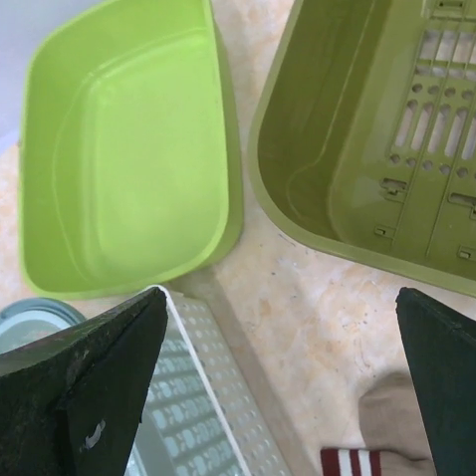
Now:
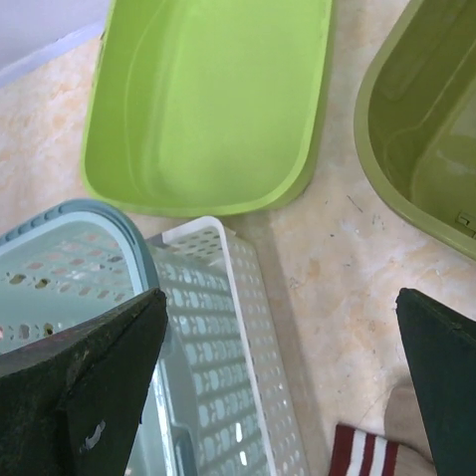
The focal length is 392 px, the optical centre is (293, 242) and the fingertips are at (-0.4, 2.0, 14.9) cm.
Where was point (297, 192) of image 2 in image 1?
[232, 242]
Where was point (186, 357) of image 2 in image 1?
[155, 423]
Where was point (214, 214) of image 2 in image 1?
[159, 282]
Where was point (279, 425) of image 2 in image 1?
[264, 466]
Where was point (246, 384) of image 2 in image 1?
[224, 435]
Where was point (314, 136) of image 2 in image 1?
[231, 189]
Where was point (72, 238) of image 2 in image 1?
[21, 339]
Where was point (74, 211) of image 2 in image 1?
[18, 313]
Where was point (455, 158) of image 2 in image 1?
[360, 179]
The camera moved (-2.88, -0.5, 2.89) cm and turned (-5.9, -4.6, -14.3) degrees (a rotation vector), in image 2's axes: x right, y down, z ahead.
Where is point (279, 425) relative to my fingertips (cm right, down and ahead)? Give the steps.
Same point in image 1: (264, 466)
Lens distortion: small
Corrected for the turn = (264, 466) rotated by (5.9, 4.6, 14.3) degrees = (249, 405)
Disparity in x = 249 - 279 = -30 px
Pixels from centre = 249 - 293 = -44 px
Depth = (focal length × move right - pixels from centre × move ahead) / disparity = (392 × (-2.88) - (-44) × 2.89) / (-30) = (-1128.96 - (-127.16)) / (-30) = -1001.8 / (-30) = 33.4 cm
Right of the camera ≈ -1.2 cm
Down from the camera ≈ 15.7 cm
From the fingertips = (right, down, depth) - fingertips = (-1.2, 15.7, 33.4) - (-0.4, 2.0, 14.9) = (-0.8, 13.7, 18.5) cm
Is that point where the fingertips would close? no
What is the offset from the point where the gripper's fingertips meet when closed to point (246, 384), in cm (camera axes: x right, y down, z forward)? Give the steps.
Same point in image 1: (224, 435)
Lens distortion: small
Corrected for the turn = (224, 435) rotated by (5.9, 4.6, 14.3) degrees = (220, 368)
Disparity in x = 220 - 246 = -26 px
Pixels from centre = 220 - 293 = -73 px
Depth = (focal length × move right - pixels from centre × move ahead) / disparity = (392 × (-2.88) - (-73) × 2.89) / (-26) = (-1128.96 - (-210.97)) / (-26) = -917.99 / (-26) = 35.3 cm
Right of the camera = (x - centre x) × depth / focal length = (246 - 293) × 35.3 / 392 = -4.2 cm
Down from the camera = (y - centre y) × depth / focal length = (384 - 242) × 35.3 / 392 = 12.8 cm
From the fingertips = (right, down, depth) - fingertips = (-4.2, 12.8, 35.3) - (-0.4, 2.0, 14.9) = (-3.8, 10.8, 20.4) cm
Is that point where the fingertips would close? no
